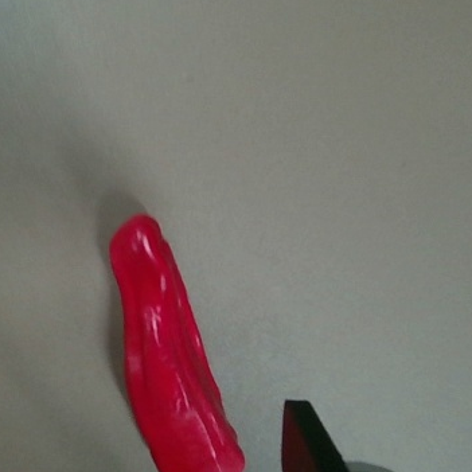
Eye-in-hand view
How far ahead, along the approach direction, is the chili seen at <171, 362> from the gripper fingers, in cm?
Around 6.1 cm.
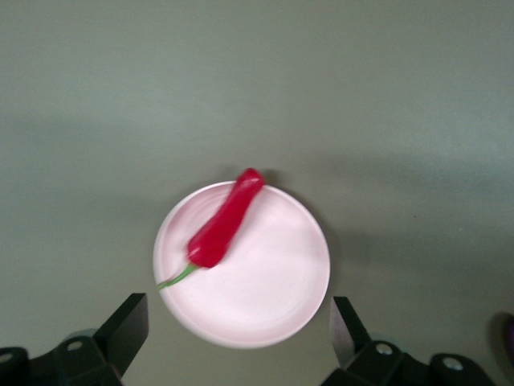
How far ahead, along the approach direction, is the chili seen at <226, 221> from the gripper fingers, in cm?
Around 16.1 cm.
